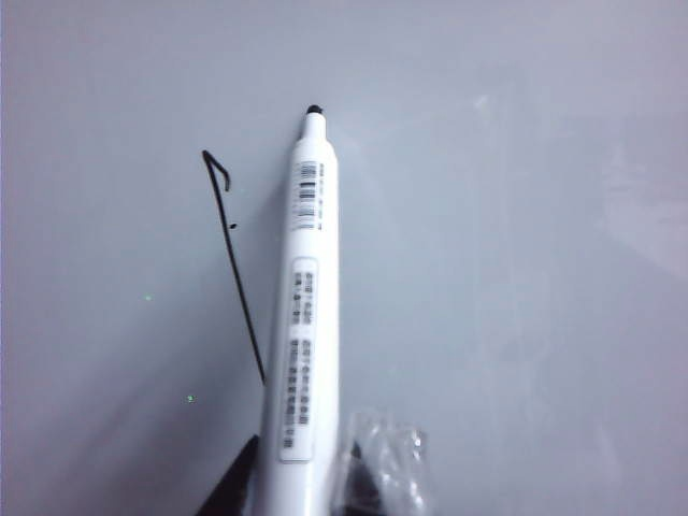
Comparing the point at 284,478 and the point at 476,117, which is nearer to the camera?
the point at 284,478

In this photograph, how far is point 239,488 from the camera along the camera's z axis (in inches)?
3.25

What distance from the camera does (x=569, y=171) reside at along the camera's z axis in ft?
0.544

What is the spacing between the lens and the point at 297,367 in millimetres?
95

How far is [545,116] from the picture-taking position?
16.7 centimetres

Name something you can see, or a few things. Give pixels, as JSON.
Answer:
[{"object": "marker pen", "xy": [303, 312]}]

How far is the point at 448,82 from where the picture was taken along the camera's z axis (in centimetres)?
16.8

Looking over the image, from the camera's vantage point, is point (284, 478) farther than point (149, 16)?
No

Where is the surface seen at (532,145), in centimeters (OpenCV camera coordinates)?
(6.2, -3.8, 16.6)

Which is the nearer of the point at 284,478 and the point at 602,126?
the point at 284,478

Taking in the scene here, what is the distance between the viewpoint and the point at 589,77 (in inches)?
6.52

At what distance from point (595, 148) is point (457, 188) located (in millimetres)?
48

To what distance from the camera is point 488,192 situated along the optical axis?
0.166m

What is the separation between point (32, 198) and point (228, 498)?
14.2cm

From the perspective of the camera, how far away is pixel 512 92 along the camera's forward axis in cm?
16.7

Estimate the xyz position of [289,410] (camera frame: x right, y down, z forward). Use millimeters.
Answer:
(-11, 29, 91)

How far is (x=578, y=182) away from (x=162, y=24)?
0.156 metres

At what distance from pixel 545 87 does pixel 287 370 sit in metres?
0.133
